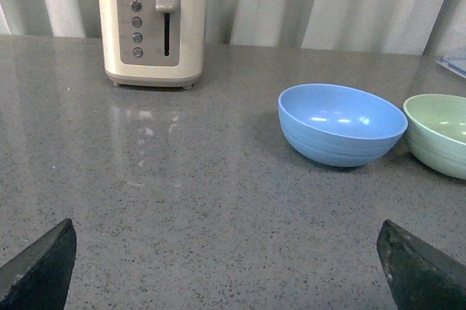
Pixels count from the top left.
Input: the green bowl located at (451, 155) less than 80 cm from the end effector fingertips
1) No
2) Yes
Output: 2
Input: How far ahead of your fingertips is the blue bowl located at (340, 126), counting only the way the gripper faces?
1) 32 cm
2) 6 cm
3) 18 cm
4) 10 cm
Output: 1
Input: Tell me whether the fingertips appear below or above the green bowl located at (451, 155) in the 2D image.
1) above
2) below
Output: 2
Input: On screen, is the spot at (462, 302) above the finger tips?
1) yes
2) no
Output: 2
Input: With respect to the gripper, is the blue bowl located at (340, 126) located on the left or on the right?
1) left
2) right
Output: 2
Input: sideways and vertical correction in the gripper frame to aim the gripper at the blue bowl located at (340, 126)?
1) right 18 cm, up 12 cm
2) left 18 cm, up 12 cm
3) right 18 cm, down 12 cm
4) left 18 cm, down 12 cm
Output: 3
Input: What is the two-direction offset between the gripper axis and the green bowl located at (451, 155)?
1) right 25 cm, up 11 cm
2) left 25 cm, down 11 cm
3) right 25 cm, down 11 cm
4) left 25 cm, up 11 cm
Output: 3
